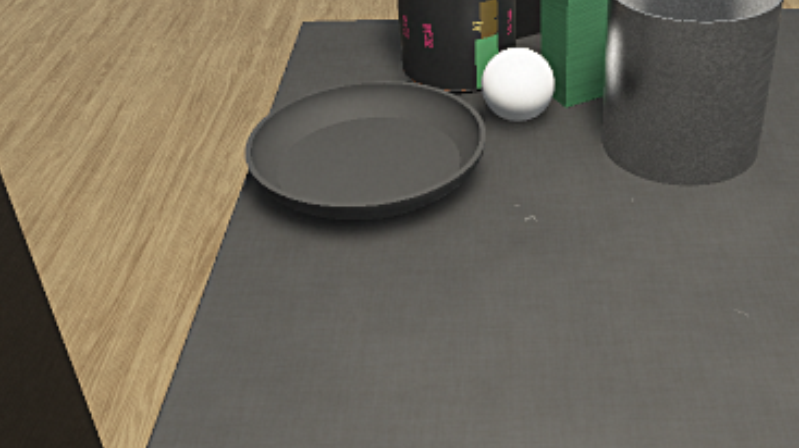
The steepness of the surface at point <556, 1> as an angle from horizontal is 90 deg.
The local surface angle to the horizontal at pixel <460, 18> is 90 deg.
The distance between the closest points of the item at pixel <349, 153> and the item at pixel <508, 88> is 1.5 cm.
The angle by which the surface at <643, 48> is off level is 90 deg.
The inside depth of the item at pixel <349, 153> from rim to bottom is 1.6 cm.
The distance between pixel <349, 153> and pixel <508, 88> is 9.7 cm.
